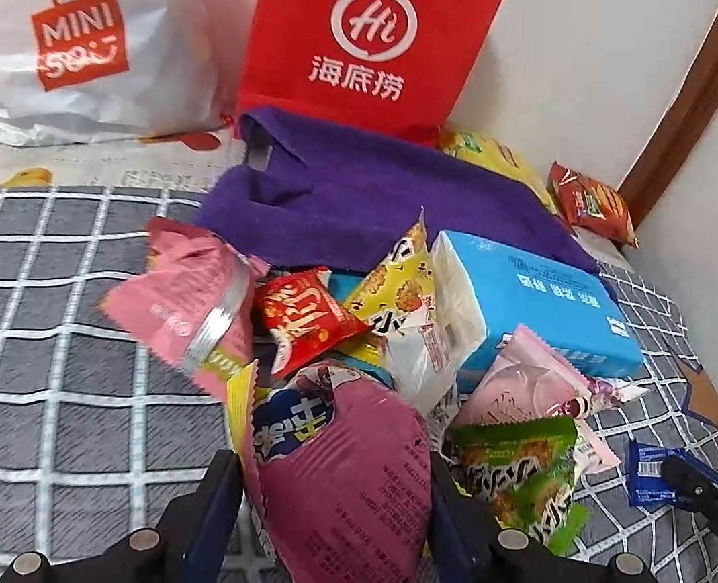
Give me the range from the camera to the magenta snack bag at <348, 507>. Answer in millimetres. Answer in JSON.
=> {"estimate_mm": 87}
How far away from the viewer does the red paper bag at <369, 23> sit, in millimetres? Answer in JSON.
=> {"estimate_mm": 349}
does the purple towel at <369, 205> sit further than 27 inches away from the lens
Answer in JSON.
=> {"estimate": false}
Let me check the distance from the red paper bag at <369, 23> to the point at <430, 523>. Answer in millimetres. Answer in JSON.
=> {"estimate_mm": 416}
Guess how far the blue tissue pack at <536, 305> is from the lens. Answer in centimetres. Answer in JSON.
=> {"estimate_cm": 22.5}
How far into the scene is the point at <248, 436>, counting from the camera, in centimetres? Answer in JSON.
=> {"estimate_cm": 10.3}
